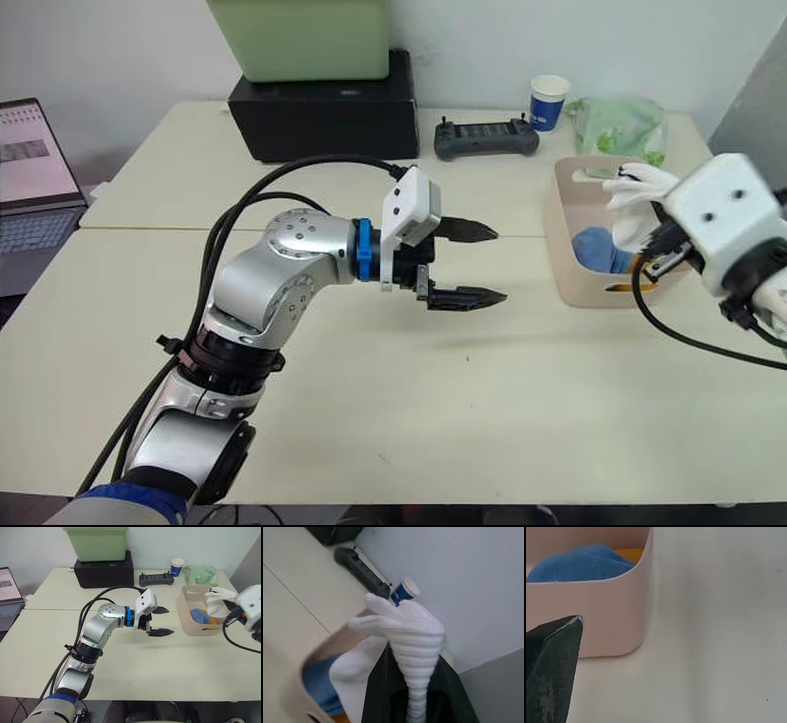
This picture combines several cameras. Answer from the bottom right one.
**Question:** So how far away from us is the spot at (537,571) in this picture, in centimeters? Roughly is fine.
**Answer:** 30 centimeters.

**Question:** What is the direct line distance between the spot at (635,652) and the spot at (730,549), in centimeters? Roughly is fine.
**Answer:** 19 centimeters.

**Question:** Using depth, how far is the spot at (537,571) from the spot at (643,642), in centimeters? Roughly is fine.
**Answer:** 12 centimeters.

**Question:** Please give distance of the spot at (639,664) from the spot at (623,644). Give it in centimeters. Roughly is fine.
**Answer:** 2 centimeters.

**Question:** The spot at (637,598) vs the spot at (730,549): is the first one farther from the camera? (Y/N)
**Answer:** N.

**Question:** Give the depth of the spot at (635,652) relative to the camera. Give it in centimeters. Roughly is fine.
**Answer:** 31 centimeters.

